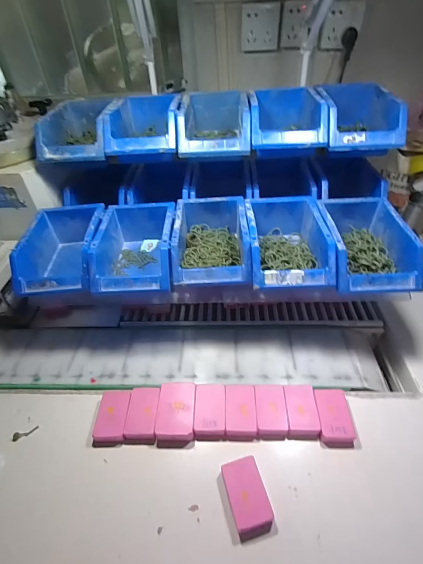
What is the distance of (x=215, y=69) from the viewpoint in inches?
31.39

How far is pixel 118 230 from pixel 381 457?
0.541 m

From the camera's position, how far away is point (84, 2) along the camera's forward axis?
79.9 centimetres

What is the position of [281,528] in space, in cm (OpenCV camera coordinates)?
(8.1, 28.7, 35.8)

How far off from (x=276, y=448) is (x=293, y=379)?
10.6 centimetres

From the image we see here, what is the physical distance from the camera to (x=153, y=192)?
746 mm

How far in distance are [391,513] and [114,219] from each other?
1.907 feet

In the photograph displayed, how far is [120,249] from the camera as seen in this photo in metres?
0.579

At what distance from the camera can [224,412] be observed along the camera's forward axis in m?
0.441

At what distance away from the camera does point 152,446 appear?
43.1 centimetres

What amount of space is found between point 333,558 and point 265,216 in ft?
1.601

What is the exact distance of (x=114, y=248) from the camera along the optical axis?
1.792 ft

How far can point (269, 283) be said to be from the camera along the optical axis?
1.495ft

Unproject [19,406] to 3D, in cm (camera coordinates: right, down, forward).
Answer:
(-29.7, 19.3, 47.6)

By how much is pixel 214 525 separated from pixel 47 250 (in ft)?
1.681

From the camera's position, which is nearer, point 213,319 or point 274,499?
point 274,499

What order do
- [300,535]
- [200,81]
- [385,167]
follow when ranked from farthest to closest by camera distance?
[200,81]
[385,167]
[300,535]

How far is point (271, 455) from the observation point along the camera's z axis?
1.361ft

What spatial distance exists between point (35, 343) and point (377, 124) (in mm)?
738

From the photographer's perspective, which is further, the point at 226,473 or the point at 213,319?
the point at 213,319

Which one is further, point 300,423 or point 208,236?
point 208,236

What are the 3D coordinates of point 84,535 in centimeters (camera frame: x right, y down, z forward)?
(-15.1, 30.2, 36.5)

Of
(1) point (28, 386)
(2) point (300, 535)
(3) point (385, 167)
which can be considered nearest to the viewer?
(2) point (300, 535)
